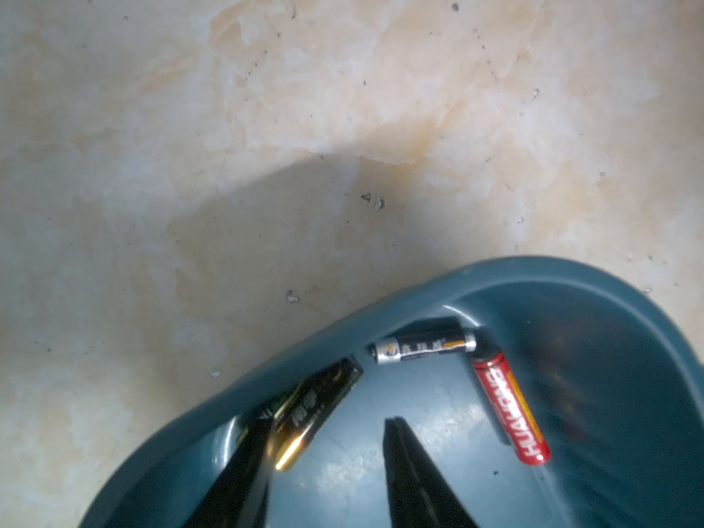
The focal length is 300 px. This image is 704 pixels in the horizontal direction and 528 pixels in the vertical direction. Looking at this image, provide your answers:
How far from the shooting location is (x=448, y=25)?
0.445ft

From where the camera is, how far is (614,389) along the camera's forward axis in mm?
95

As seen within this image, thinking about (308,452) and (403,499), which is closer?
(403,499)

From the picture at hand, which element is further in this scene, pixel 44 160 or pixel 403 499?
pixel 44 160

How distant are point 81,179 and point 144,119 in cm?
3.5

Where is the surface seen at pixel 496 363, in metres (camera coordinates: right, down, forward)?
(0.060, 0.039, 0.126)

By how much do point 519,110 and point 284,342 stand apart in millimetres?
146

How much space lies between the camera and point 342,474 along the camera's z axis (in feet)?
0.423

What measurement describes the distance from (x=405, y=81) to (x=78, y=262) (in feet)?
0.523

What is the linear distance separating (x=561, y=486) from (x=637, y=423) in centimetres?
6.6

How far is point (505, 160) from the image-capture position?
0.139 metres

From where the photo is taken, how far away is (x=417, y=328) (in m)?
0.130

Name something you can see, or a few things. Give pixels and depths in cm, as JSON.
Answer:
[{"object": "blue box", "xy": [588, 292], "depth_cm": 7.2}, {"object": "black-and-gold battery", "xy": [313, 411], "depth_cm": 11.6}]

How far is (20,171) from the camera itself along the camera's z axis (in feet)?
0.383

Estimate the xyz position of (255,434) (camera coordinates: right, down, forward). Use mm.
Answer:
(-28, 45, 83)

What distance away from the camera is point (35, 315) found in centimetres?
11.8

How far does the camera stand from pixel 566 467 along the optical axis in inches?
5.21

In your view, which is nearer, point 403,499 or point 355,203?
point 403,499
